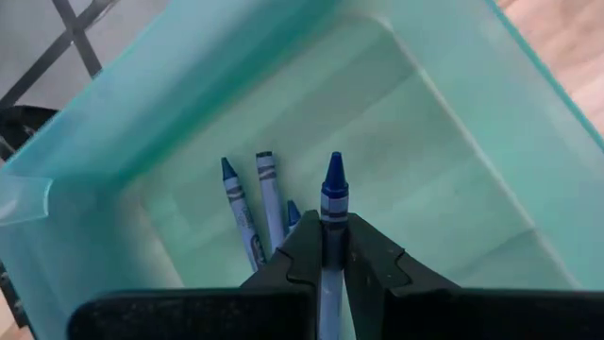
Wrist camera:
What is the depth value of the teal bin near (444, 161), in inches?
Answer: 5.3 in
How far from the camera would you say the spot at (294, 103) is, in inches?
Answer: 6.1 in
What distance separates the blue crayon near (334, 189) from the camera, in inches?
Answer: 3.9 in
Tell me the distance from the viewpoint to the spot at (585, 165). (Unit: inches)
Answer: 4.7 in
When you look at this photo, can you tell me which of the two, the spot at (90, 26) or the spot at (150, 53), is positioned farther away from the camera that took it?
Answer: the spot at (90, 26)
